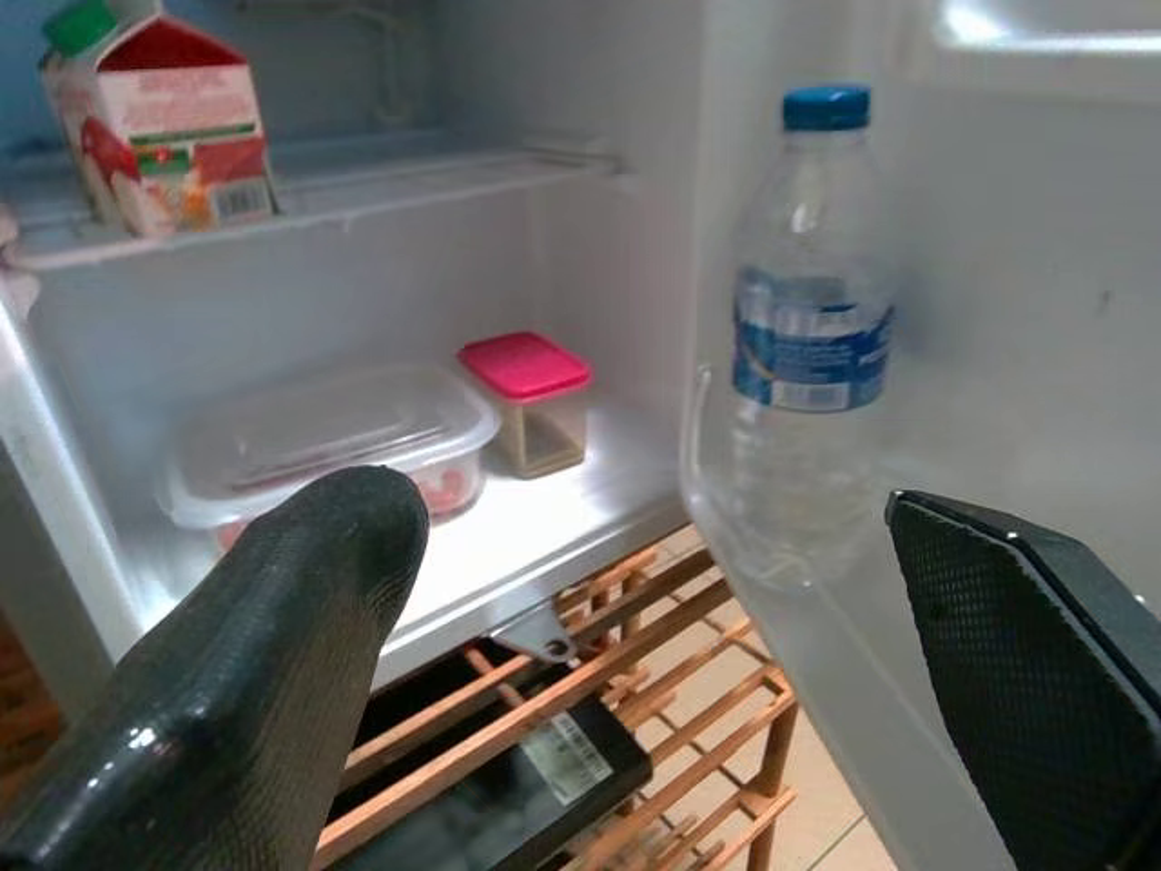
If this photo were turned upside down, which would then appear higher in it: the bottle at (831, 271) or the blue cap at (828, 107)? -> The bottle.
If rows were numbered upward starting from the bottom edge, which of the blue cap at (828, 107) or the bottle at (831, 271) would be in a lower-numbered row? -> The bottle.
